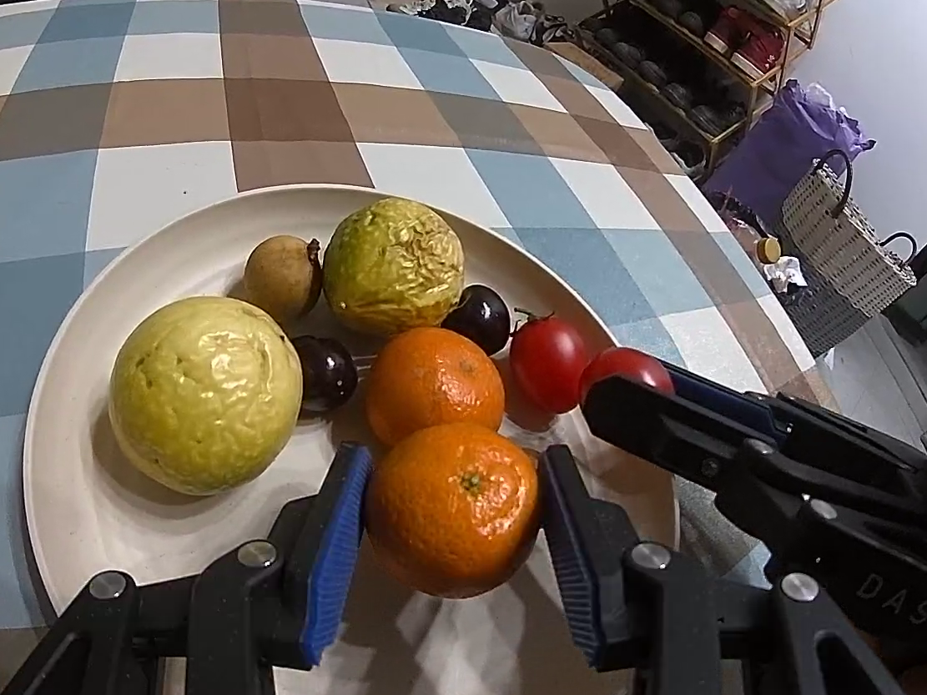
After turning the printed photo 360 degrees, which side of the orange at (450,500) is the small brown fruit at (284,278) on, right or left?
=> left
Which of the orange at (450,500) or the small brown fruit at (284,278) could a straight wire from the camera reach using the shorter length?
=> the orange
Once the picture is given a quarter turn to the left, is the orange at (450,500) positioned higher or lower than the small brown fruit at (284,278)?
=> higher
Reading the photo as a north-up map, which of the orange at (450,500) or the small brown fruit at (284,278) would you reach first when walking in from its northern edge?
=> the small brown fruit
